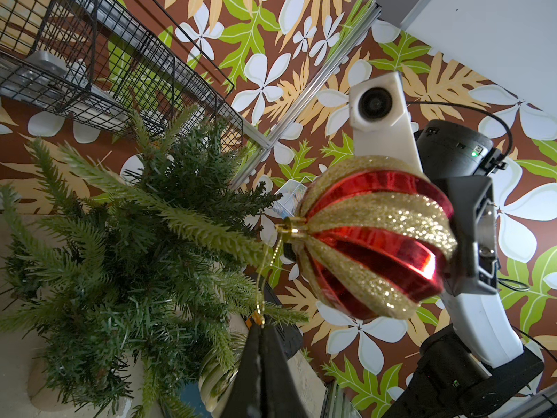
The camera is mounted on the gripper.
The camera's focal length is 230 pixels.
From the viewpoint of this photo, the red-and-gold bauble at [373, 234] is 9.4 cm away.
From the lens, the spot at [292, 39] is about 63.8 cm away.
The camera is separated from the spot at [210, 183] by 23.5 cm.
The spot at [185, 360] appears at a camera distance of 23.8 cm.
Going straight from the spot at [533, 363] to the red-and-gold bauble at [373, 234] covers 40.9 cm.
Comparing how far the spot at [461, 101] and the spot at [59, 126] are from the camera, the nearer is the spot at [59, 126].
